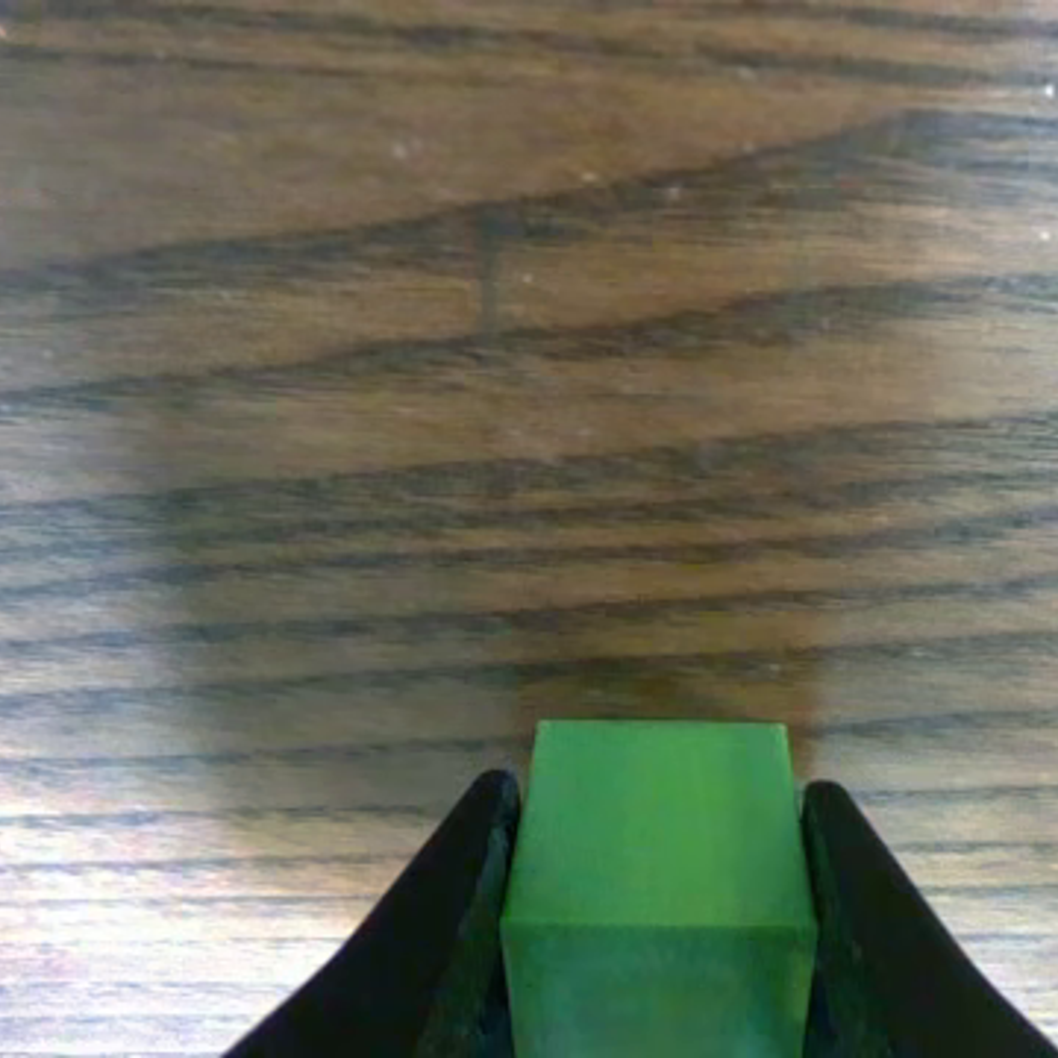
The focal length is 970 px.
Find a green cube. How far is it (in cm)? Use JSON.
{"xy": [656, 909], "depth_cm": 8.1}
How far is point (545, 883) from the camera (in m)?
0.08
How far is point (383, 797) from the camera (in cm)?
10.6
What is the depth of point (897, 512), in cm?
8.9
